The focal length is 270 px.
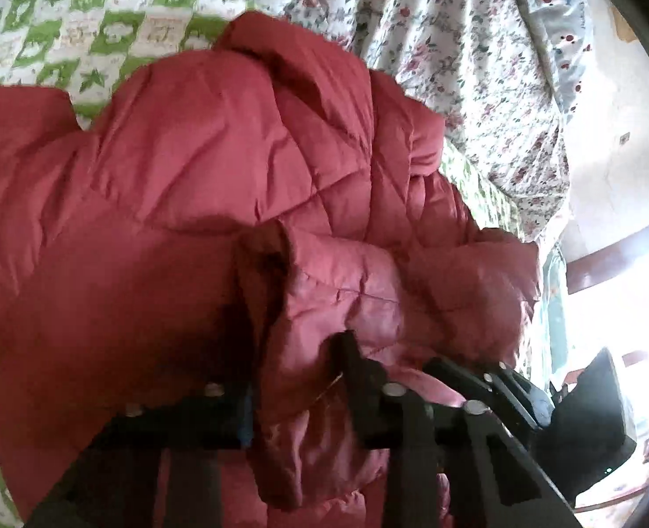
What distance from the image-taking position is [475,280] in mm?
185

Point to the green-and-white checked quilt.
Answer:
(109,36)

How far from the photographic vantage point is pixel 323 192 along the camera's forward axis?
0.518 feet

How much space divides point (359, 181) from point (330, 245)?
2.97 inches

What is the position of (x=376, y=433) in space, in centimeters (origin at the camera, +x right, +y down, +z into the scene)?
(1.5, 4.7, 6.5)

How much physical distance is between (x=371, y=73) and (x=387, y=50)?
9.0 centimetres

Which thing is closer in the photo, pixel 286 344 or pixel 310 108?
pixel 286 344

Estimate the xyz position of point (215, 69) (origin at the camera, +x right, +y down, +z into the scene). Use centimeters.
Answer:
(-5.6, -10.5, 11.0)

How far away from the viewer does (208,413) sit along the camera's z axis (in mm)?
67

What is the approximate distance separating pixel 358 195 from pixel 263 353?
122 millimetres

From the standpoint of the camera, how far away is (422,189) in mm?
258

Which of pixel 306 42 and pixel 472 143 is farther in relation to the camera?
pixel 472 143

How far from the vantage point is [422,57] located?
25.6 centimetres

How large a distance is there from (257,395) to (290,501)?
0.049 metres

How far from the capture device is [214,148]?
0.361 feet

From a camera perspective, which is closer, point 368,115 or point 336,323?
point 336,323

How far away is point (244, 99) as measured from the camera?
11.9 centimetres

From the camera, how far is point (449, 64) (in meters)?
0.256
